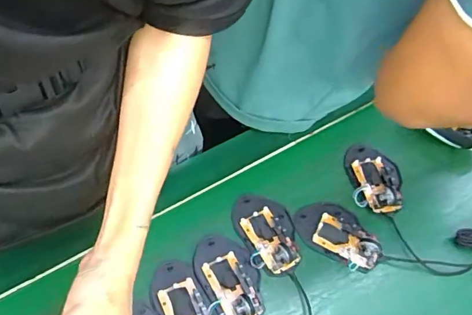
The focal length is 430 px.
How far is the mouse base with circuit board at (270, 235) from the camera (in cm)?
54.9
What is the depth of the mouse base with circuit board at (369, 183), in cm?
60.3
